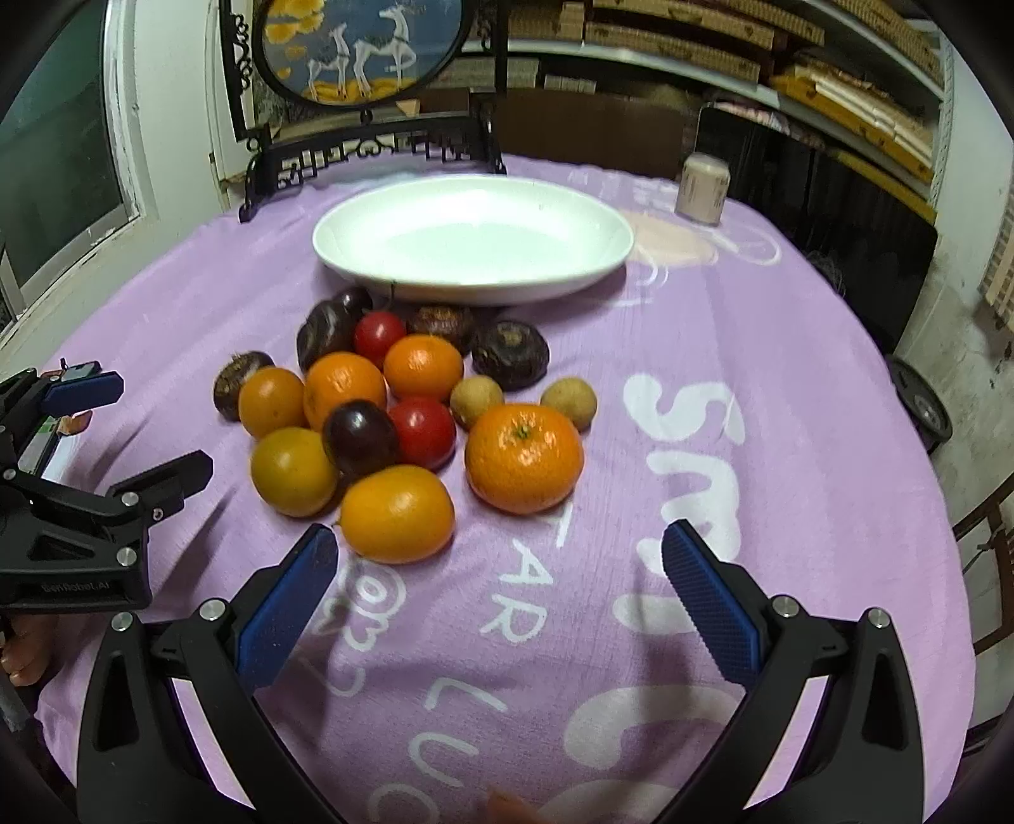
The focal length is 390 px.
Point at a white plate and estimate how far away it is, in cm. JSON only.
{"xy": [455, 238], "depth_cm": 30.9}
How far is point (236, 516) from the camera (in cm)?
14.1
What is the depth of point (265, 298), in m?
0.26
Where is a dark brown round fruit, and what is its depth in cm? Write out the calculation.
Location: (508, 350)
Edges: (472, 355), (549, 355)
Apparent size = 549 − 472 = 77 px
Real size ≈ 3.9 cm
Depth = focal length × real size / apparent size = 390 × 3.9 / 77 = 19.8 cm
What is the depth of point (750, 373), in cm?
21.0
